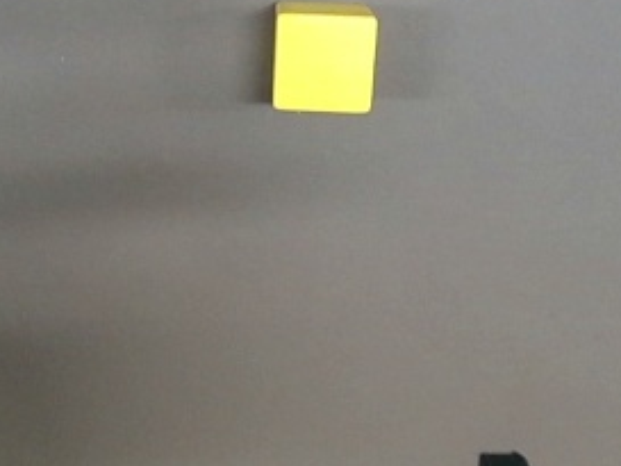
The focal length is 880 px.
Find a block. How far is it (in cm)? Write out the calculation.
Location: (326, 57)
Endpoints: (321, 111), (326, 2)
Size in pixels = sqrt((326 - 321)^2 + (111 - 2)^2) = 109 px
Real size: about 5.6 cm
Depth = focal length * real size / size in pixels = 880 * 5.6 / 109 = 45.2 cm
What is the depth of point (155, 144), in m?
0.503
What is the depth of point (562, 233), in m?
0.520
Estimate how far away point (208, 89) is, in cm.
49.4
